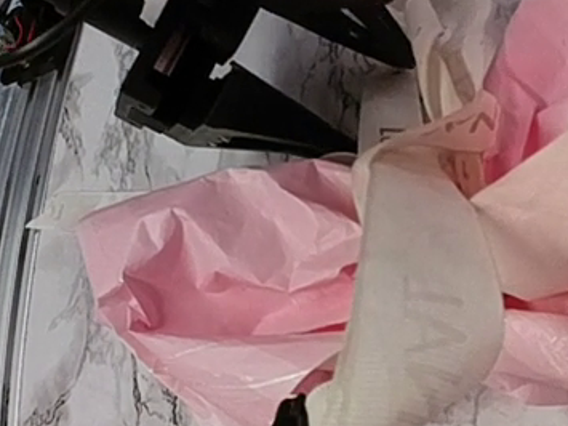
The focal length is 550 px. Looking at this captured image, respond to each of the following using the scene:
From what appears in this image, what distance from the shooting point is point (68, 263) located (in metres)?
0.286

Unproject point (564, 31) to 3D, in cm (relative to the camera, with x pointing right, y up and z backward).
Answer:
(10.1, 6.3, -17.4)

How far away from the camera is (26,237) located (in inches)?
12.21

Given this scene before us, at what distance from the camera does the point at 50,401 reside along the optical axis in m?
0.258

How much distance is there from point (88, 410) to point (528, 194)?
22.6 cm

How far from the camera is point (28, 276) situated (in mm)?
297

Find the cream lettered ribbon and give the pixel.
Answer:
(421, 290)

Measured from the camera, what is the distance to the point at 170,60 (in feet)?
0.558

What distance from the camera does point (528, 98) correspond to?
6.64 inches

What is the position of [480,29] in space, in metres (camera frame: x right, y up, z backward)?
(0.072, 0.065, -0.184)

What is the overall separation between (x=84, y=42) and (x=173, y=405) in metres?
0.258

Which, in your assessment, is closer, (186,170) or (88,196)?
(186,170)

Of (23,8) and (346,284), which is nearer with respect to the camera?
(346,284)

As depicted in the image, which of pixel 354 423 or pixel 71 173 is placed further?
pixel 71 173

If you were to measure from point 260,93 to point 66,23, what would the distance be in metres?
0.074

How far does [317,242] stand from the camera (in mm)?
153

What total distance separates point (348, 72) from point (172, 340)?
0.158 metres

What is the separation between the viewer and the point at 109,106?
31.8 centimetres
